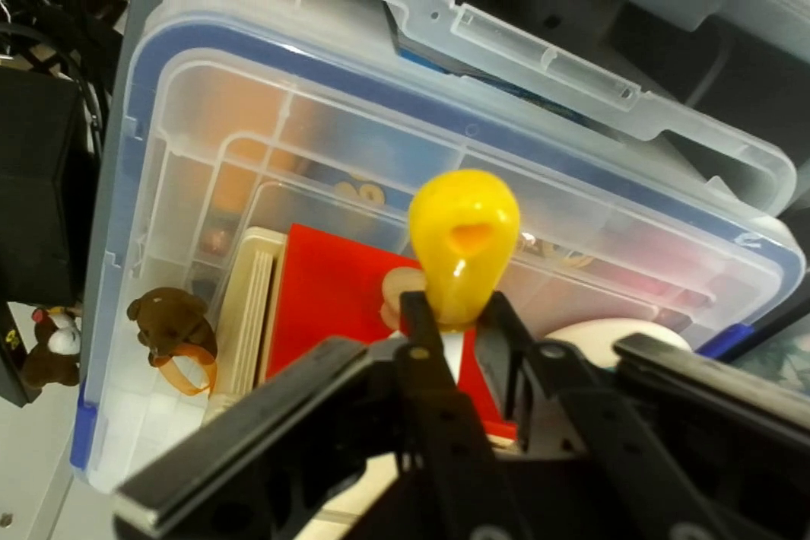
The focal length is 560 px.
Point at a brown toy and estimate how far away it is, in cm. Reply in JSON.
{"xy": [55, 354], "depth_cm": 50.7}
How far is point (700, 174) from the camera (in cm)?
33.7
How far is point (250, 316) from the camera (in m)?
0.256
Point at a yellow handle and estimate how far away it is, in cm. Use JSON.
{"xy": [464, 211], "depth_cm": 15.0}
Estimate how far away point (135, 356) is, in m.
0.377
